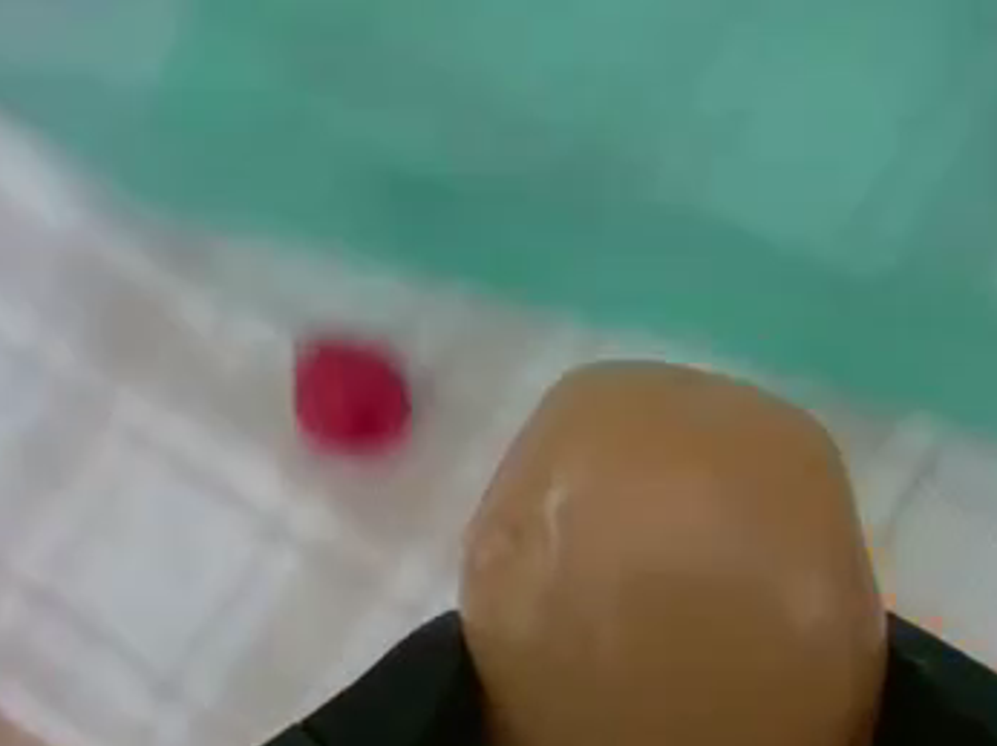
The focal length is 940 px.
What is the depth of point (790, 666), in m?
0.085
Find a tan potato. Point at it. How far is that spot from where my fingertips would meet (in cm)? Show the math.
Where the fingertips would meet: pixel (668, 662), depth ≈ 11.0 cm
Tan potato: pixel (672, 603), depth ≈ 8.4 cm
Ahead = object depth - fingertip depth = 8.4 - 11.0 = -2.6 cm
Right of the fingertips ≈ -0.2 cm
Down from the fingertips ≈ -1.0 cm
Distance = sqrt(ahead^2 + right^2 + down^2) = sqrt((-2.6)^2 + (-0.2)^2 + (-1.0)^2) = 2.8 cm
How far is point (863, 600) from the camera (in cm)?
9.0
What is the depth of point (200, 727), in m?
0.179
